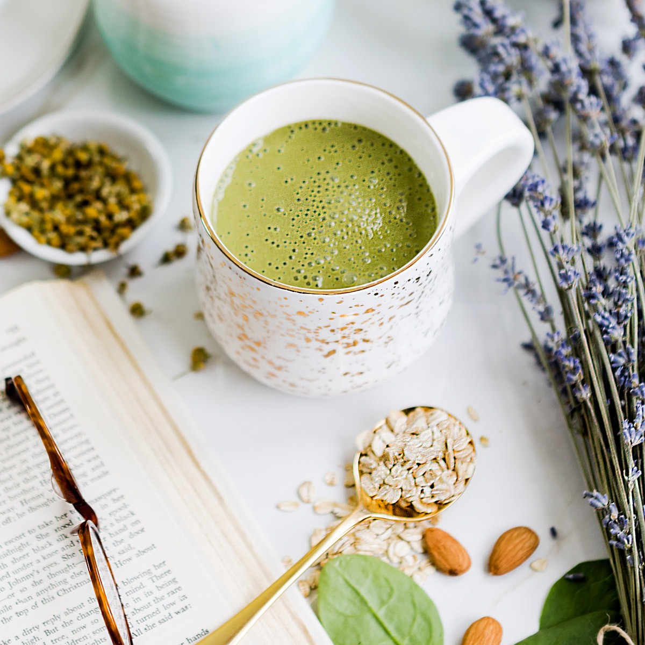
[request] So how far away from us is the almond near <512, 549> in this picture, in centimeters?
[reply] ~38 cm
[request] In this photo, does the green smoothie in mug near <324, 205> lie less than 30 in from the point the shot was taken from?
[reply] yes
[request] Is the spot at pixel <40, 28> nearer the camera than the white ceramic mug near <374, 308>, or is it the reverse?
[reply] the white ceramic mug near <374, 308>
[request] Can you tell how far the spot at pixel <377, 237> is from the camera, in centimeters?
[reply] ~36 cm
